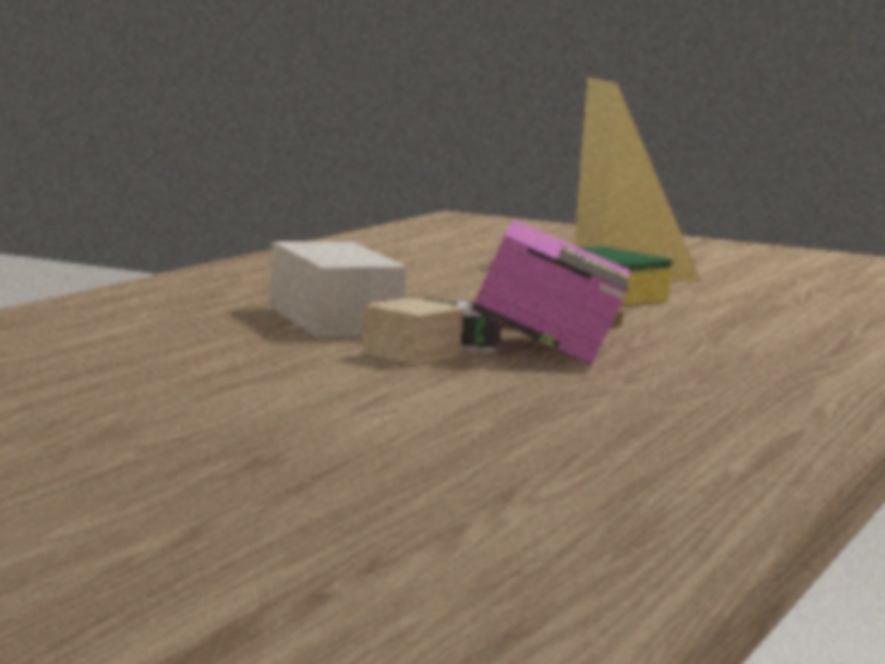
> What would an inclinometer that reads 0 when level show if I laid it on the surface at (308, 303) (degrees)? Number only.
90
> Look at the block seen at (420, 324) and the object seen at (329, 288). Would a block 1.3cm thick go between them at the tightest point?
yes
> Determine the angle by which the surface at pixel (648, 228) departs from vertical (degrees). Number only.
0
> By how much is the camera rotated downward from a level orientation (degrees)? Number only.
10
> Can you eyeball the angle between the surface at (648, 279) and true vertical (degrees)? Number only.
1
